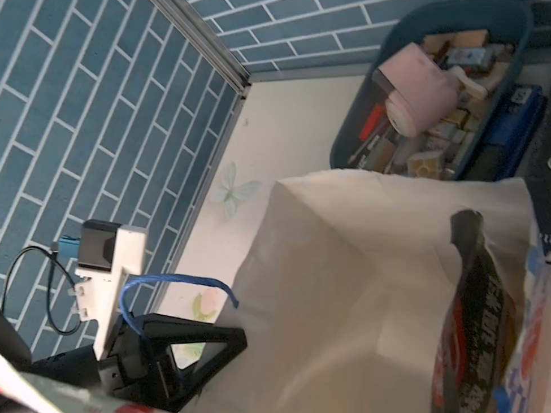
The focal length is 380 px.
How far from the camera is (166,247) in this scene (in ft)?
2.564

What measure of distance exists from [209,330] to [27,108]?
0.476m

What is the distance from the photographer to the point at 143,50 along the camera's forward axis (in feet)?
2.216

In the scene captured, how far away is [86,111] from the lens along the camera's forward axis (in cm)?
60.7

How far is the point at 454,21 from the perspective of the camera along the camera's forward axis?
55.6 cm

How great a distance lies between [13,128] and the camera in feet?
1.707

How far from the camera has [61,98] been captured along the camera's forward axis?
1.878 feet

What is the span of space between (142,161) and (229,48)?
10.87 inches

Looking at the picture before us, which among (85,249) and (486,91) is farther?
(486,91)

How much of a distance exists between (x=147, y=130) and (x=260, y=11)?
273mm

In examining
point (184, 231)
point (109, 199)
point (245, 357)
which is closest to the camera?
point (245, 357)

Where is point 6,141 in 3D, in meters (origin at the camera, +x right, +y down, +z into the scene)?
(-0.402, -0.092, 0.515)

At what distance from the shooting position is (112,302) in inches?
9.67

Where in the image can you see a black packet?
(474, 363)

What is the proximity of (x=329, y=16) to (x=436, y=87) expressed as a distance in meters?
0.229

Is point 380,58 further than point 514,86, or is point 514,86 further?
point 380,58

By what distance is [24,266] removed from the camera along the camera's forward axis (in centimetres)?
55.2

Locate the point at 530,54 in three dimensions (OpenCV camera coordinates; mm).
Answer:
(305, -171, 556)
